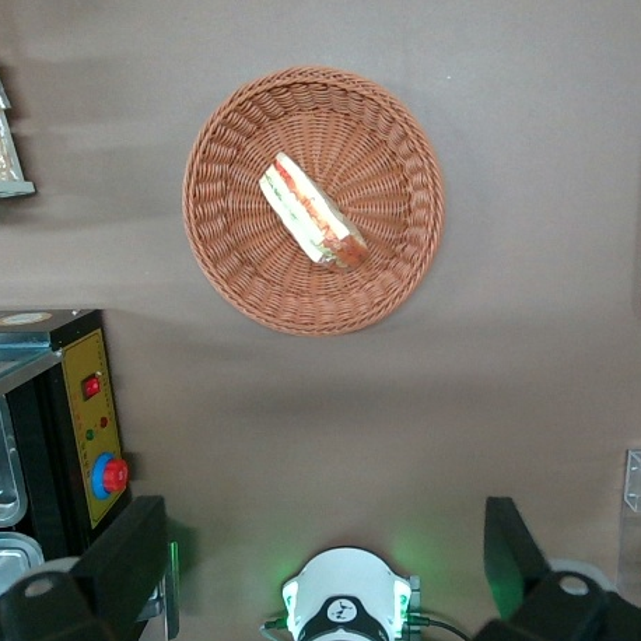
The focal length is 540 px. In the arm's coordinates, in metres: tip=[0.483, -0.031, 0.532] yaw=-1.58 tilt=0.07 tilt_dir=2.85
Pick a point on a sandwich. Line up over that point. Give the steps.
Sandwich: pixel (314, 212)
Going straight down, the gripper lands at: (366, 275)
Gap right in the picture ≈ -0.051 m
Gap up in the picture ≈ 0.079 m
Picture right, in the arm's axes = (cos(yaw), sin(yaw)) = (cos(-1.58), sin(-1.58)) = (-0.009, -1.000)
Picture up, in the arm's axes = (-sin(yaw), cos(yaw)) = (1.000, -0.009)
Move = gap right × picture right + gap up × picture up = -0.051 × (-0.009, -1.000) + 0.079 × (1.000, -0.009) = (0.079, 0.050) m
Target = tip + move = (0.483, -0.031) + (0.079, 0.050) = (0.562, 0.019) m
Length of the move = √(0.079² + 0.050²) = 0.093 m
Lined up before the move (within 0.02 m)? 0.093 ≥ 0.02, so no
